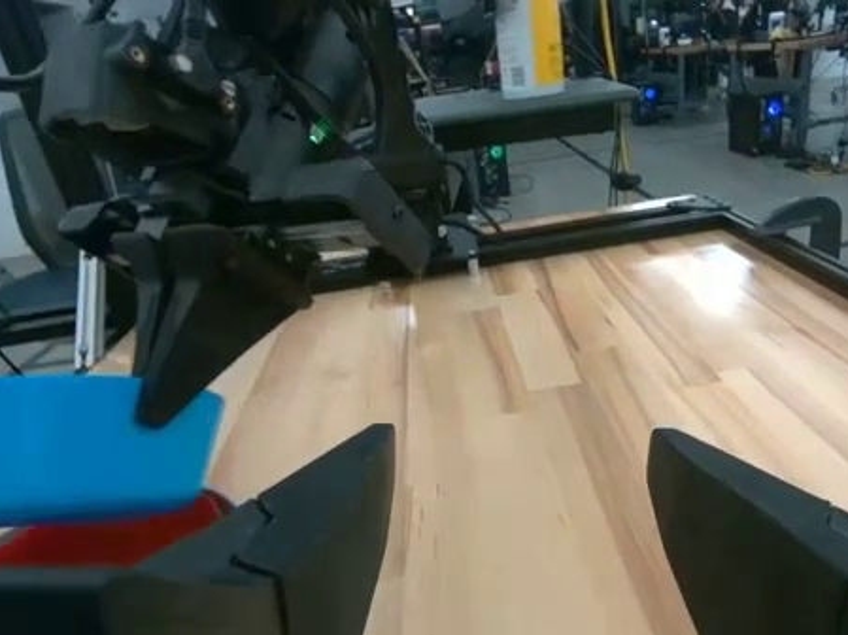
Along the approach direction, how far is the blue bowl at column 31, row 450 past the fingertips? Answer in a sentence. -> For the fingertips to be even with the blue bowl, the arm must advance 8.9 cm.
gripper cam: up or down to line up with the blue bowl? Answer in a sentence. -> To be aimed dead at the blue bowl, I should move in my camera view down.
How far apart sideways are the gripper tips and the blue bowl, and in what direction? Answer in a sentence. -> Seen from the wrist camera, the blue bowl is offset from the fingertips by 16.6 cm to the left.
